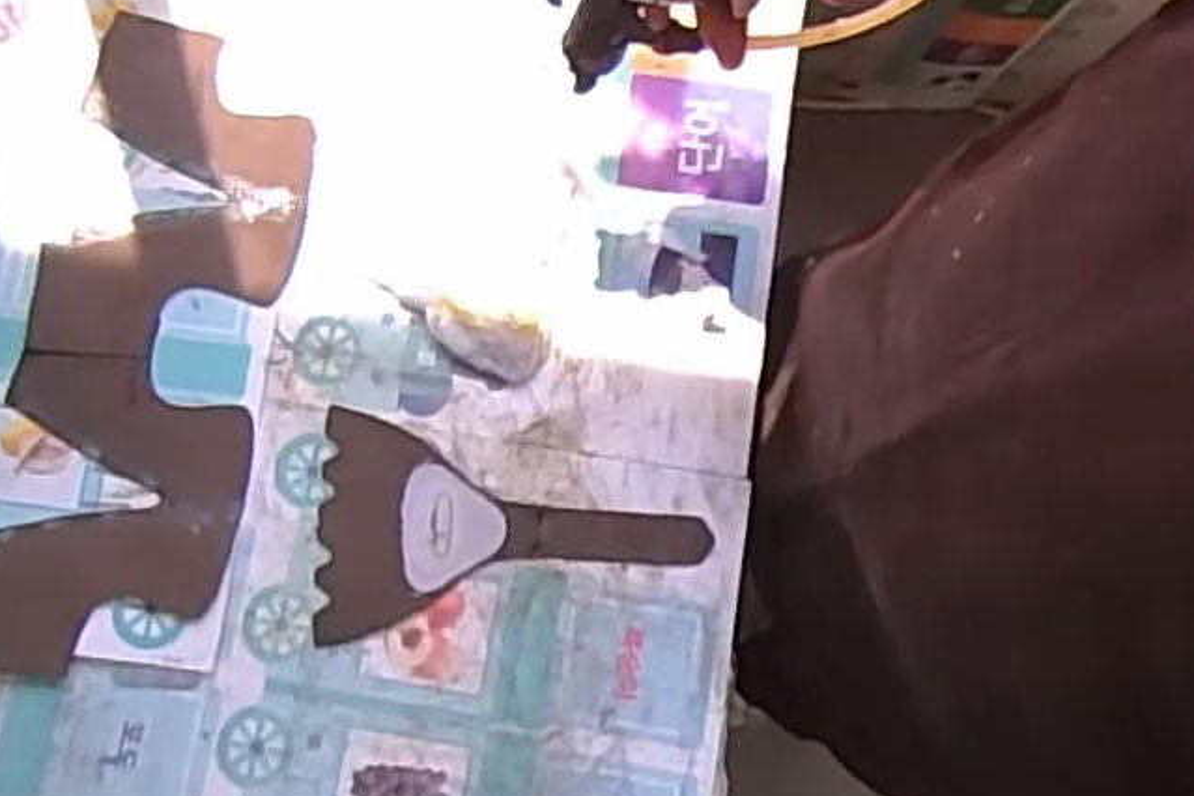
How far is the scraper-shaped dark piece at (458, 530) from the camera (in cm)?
68.6
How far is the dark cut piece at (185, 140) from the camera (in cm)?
72.6
